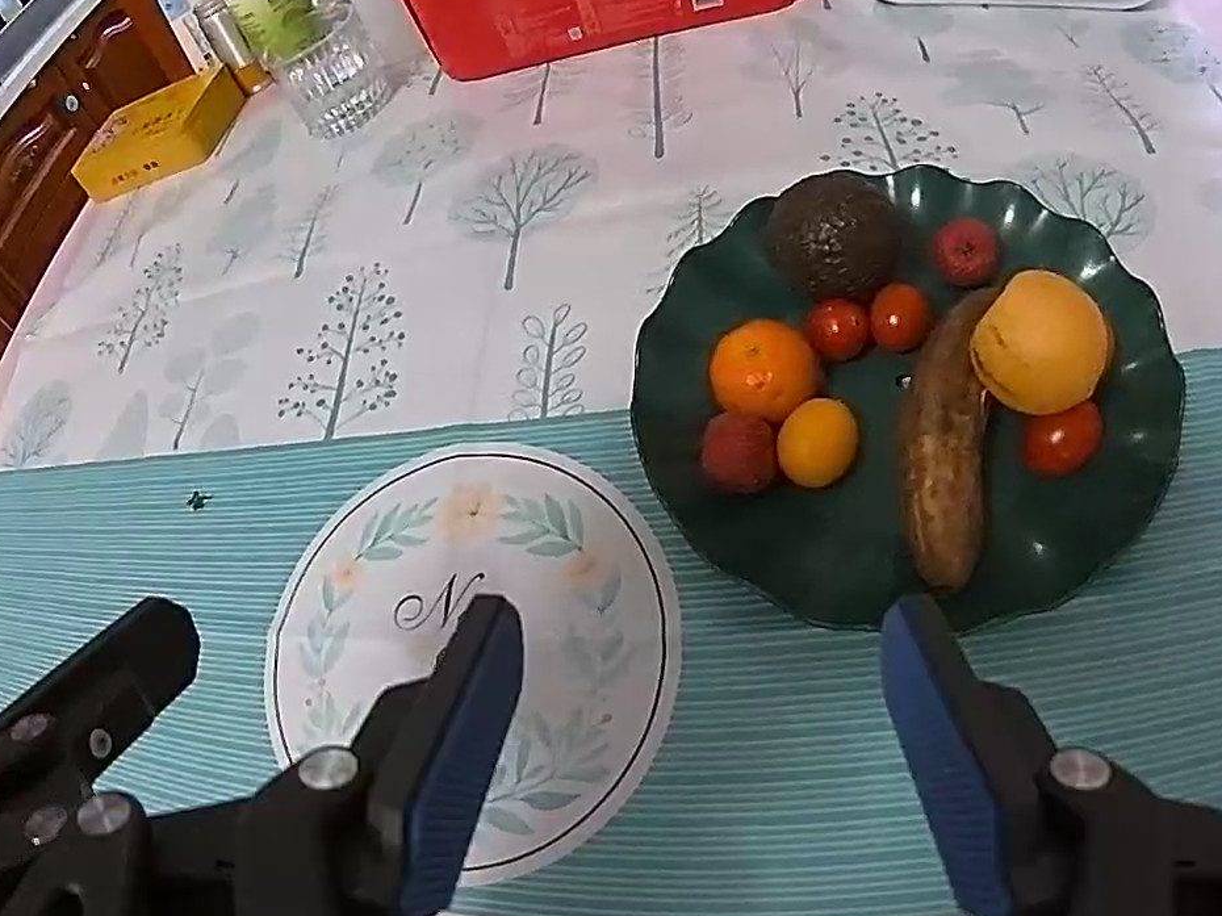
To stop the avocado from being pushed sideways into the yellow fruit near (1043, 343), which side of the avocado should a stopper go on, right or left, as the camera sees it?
right
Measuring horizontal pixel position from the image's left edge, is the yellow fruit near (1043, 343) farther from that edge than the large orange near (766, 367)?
yes
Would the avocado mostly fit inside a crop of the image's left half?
no
